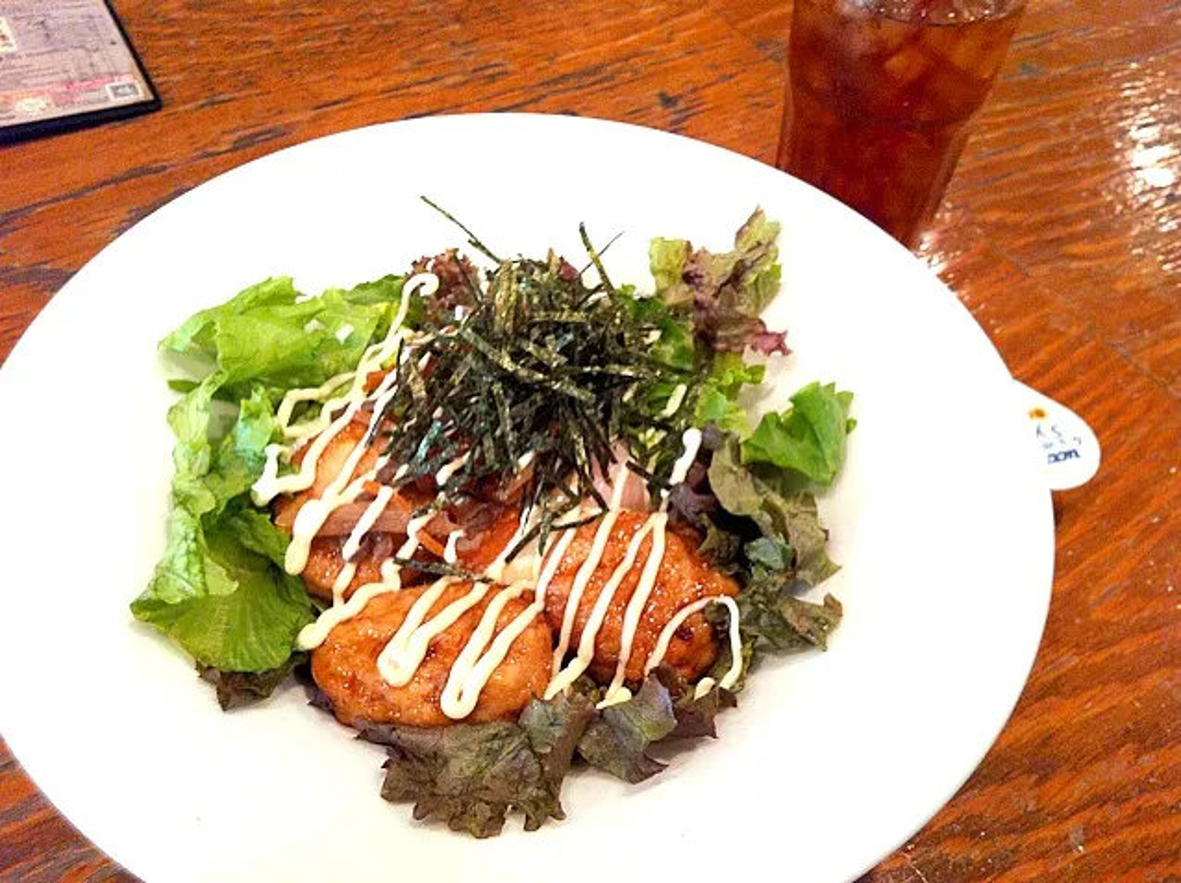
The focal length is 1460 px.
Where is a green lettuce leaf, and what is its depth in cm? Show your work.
Position in the image: (232, 454)
Edge pixels: (202, 665), (287, 280)
Size in pixels = sqrt((287 - 202)^2 + (665 - 280)^2) = 394 px
Actual size ≈ 10.3 cm
Depth = focal length * actual size / size in pixels = 1460 * 10.3 / 394 = 38.2 cm
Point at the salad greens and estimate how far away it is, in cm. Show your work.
Position in the image: (515, 406)
Edge pixels: (171, 522), (843, 439)
Size in pixels = sqrt((843 - 171)^2 + (522 - 439)^2) = 677 px
Actual size ≈ 18.3 cm
Depth = focal length * actual size / size in pixels = 1460 * 18.3 / 677 = 39.5 cm
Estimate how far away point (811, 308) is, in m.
0.422
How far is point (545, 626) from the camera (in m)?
0.377
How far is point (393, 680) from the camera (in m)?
0.354
